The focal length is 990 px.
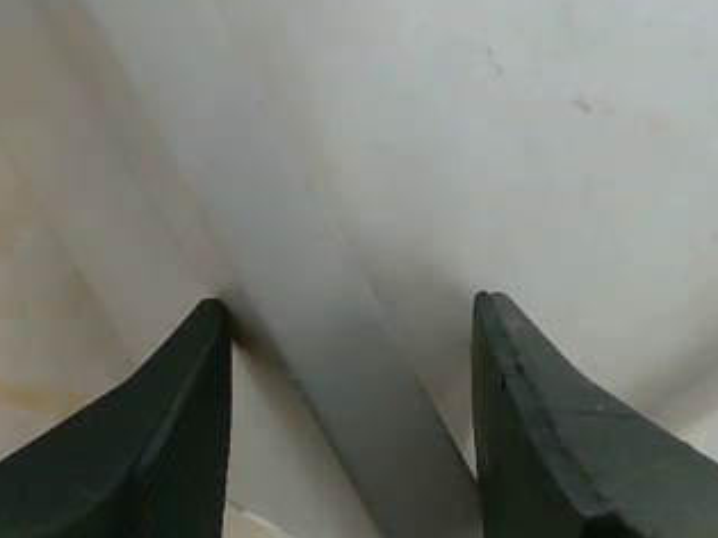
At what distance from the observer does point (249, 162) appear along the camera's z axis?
0.126 metres

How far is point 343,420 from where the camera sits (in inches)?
5.12

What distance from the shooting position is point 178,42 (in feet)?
0.408

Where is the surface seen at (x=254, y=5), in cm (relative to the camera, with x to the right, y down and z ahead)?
(-1.7, -4.4, 16.1)

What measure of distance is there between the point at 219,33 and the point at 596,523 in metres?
0.080

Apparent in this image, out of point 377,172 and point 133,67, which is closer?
point 133,67

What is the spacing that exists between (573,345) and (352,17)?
2.65 inches

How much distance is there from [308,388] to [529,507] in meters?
0.040

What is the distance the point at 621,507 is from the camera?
0.241 ft

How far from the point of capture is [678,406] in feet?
0.552

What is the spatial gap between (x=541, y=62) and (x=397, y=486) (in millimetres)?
80

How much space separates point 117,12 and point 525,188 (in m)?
0.078

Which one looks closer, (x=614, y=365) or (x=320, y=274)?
(x=320, y=274)

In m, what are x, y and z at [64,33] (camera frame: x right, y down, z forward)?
(-0.043, -0.035, 0.143)

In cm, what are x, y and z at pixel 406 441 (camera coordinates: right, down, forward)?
(0.6, 2.3, 13.3)

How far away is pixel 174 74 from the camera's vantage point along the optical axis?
12.4 centimetres

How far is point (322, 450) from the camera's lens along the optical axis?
0.136 metres

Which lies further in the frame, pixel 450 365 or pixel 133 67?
pixel 450 365

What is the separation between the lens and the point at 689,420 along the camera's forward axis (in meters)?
0.164

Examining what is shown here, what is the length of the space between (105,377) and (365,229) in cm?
23.3

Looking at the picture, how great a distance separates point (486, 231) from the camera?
0.550 ft
